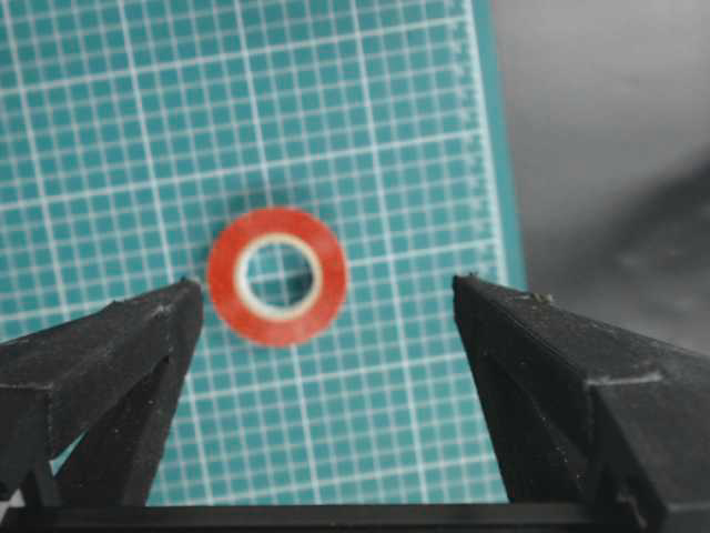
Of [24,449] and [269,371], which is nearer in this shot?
[24,449]

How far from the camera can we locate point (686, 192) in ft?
1.068

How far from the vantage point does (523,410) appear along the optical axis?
13.4 centimetres

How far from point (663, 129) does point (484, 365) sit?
229 millimetres

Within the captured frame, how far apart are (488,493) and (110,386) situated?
0.886 ft

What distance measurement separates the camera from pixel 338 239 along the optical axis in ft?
1.062

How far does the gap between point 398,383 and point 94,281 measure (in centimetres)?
14.8

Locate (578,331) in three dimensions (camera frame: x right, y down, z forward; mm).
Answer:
(35, 10, 106)

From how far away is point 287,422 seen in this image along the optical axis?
0.331 meters

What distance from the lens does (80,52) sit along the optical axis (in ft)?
1.037

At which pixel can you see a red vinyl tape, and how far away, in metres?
(279, 277), 0.325 metres

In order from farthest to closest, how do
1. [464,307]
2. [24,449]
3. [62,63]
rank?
[62,63]
[464,307]
[24,449]

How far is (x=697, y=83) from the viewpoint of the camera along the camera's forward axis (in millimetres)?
320

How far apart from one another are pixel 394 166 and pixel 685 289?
14.8cm

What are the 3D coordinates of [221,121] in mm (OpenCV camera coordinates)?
(-55, -63, 319)

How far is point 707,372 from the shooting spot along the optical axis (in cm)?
8.9

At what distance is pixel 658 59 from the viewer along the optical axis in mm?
319

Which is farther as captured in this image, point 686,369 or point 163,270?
point 163,270
